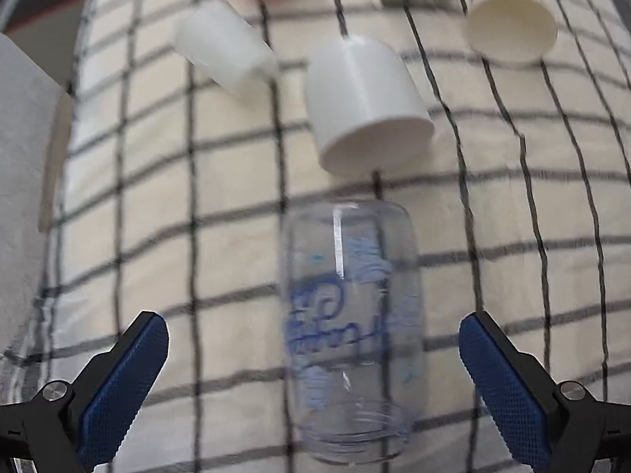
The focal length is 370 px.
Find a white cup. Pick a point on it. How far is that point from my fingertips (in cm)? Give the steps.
Where the fingertips would meet: pixel (313, 308), depth ~ 13.1 cm
White cup: pixel (365, 107), depth ~ 17.1 cm
Ahead = object depth - fingertip depth = 17.1 - 13.1 = 4.0 cm
Right of the fingertips ~ 2.6 cm
Down from the fingertips ~ -8.6 cm
Distance = sqrt(ahead**2 + right**2 + down**2) = sqrt(4.0**2 + 2.6**2 + (-8.6)**2) = 9.8 cm
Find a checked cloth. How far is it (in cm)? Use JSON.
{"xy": [555, 226], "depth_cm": 21.6}
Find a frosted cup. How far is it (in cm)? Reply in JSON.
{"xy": [223, 51], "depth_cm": 21.2}
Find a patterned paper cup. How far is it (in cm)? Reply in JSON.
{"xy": [511, 18], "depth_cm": 20.6}
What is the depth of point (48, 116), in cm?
82.6
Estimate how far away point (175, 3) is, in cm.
27.2
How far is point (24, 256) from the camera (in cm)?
73.0
